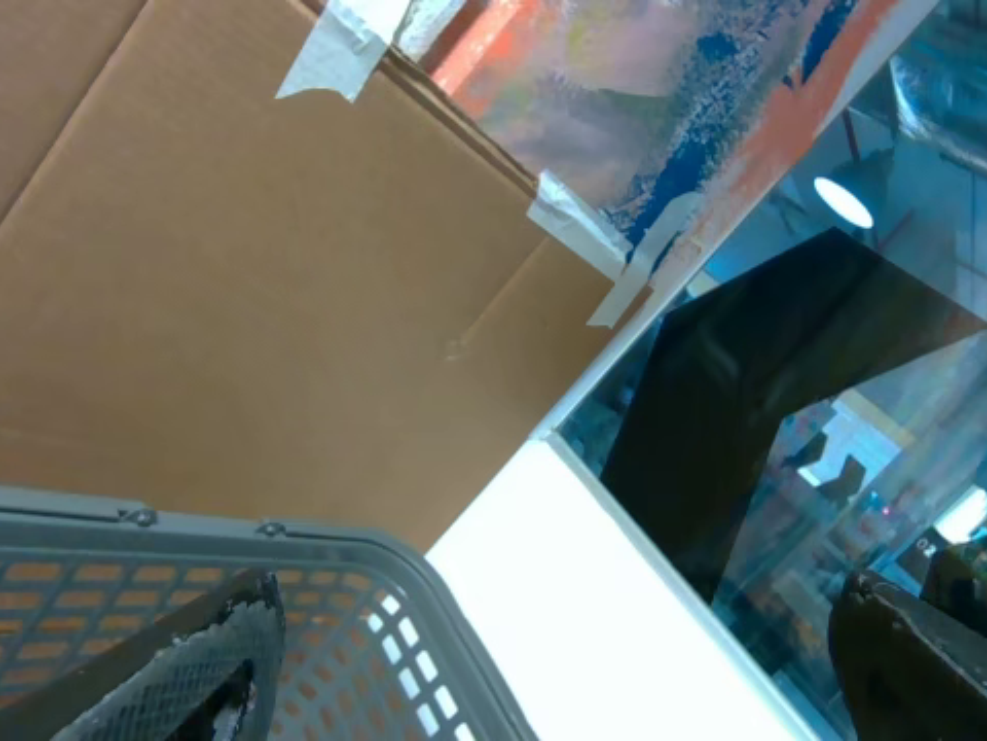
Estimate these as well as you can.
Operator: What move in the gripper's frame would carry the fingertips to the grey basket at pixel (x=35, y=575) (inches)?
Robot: left 12.0 / down 8.2 / forward 8.9
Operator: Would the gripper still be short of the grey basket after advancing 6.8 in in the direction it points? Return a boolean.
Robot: true
